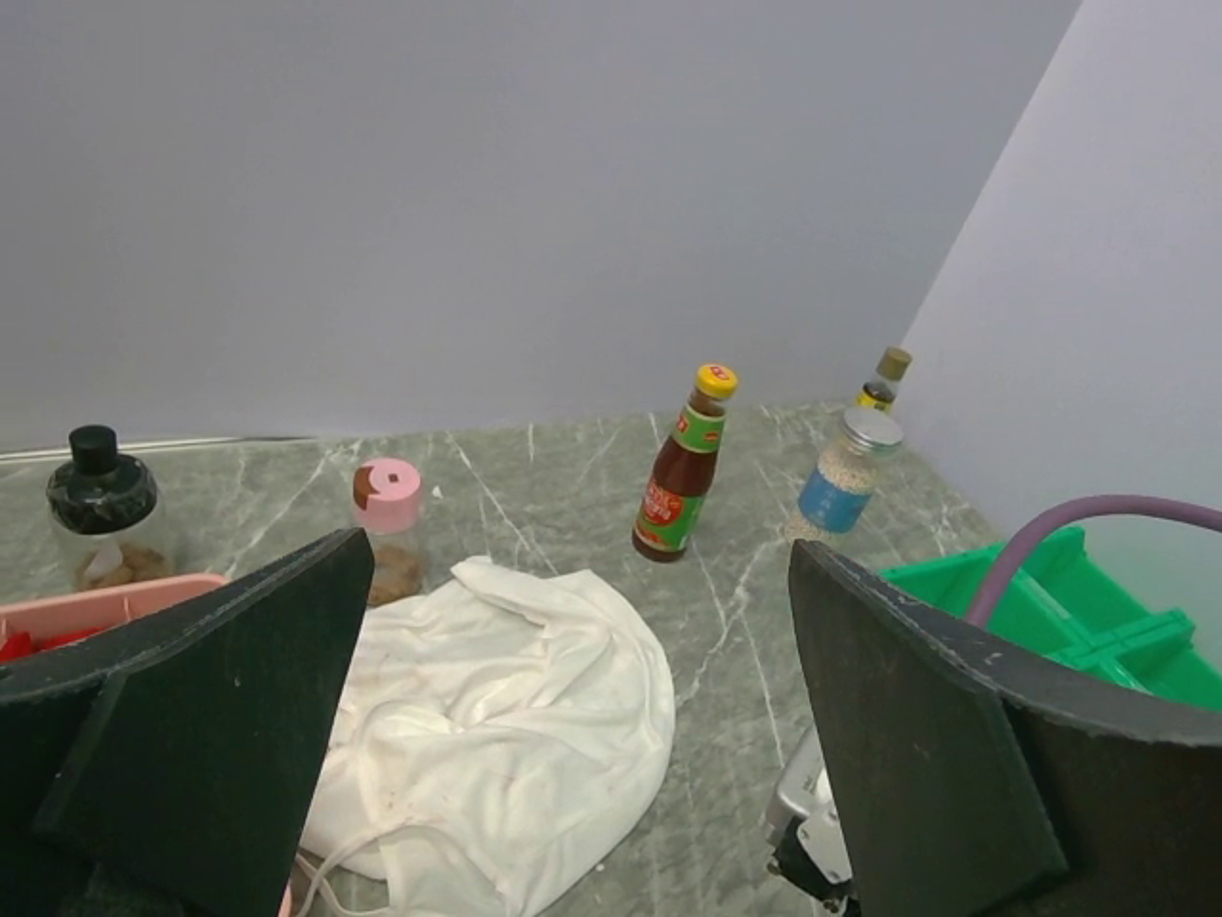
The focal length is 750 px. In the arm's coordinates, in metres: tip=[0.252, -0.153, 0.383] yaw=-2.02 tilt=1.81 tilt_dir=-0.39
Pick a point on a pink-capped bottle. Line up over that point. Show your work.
Pink-capped bottle: pixel (388, 491)
Spot straight below the gripper: below the image
Offset right in the image: about -0.100 m
Offset up in the image: about 0.304 m
Image right, in the arm's axes = (cos(yaw), sin(yaw)) = (cos(-2.02), sin(-2.02)) = (-0.434, -0.901)
Image up, in the arm's axes = (-sin(yaw), cos(yaw)) = (0.901, -0.434)
Move = offset right * image right + offset up * image up = -0.100 * (-0.434, -0.901) + 0.304 * (0.901, -0.434) = (0.317, -0.042) m
Target = tip + move = (0.252, -0.153) + (0.317, -0.042) = (0.569, -0.195) m
Distance to move = sqrt(0.317^2 + (-0.042)^2) = 0.320 m
Lined up to begin with (within 0.02 m)? 0.320 >= 0.02, so no
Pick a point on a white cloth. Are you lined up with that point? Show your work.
White cloth: pixel (503, 736)
Spot straight below the gripper: below the image
Offset right in the image: about 0.011 m
Offset up in the image: about 0.175 m
Image right, in the arm's axes = (cos(yaw), sin(yaw)) = (cos(-2.02), sin(-2.02)) = (-0.434, -0.901)
Image up, in the arm's axes = (-sin(yaw), cos(yaw)) = (0.901, -0.434)
Move = offset right * image right + offset up * image up = 0.011 * (-0.434, -0.901) + 0.175 * (0.901, -0.434) = (0.153, -0.086) m
Target = tip + move = (0.252, -0.153) + (0.153, -0.086) = (0.405, -0.239) m
Distance to move = sqrt(0.153^2 + (-0.086)^2) = 0.176 m
Lined up (within 0.02 m)? 0.176 >= 0.02, so no
